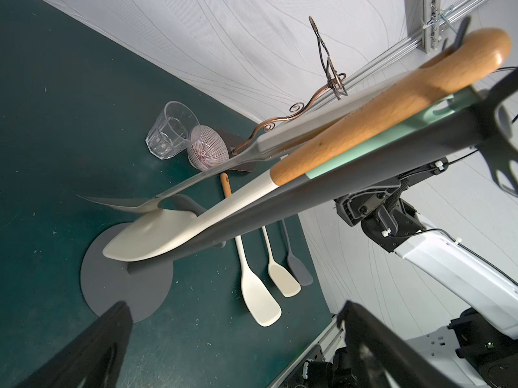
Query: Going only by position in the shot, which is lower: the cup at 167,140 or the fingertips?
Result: the fingertips
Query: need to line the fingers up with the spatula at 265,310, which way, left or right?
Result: right
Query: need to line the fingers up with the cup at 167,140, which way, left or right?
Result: left
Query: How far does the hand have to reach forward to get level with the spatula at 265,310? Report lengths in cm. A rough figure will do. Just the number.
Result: 25
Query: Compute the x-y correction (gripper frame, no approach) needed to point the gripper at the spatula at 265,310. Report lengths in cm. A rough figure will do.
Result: 6 to the right, then 34 down
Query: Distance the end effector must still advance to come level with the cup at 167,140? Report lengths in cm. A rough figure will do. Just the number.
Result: 35
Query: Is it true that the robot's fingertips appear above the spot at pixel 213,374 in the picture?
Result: yes
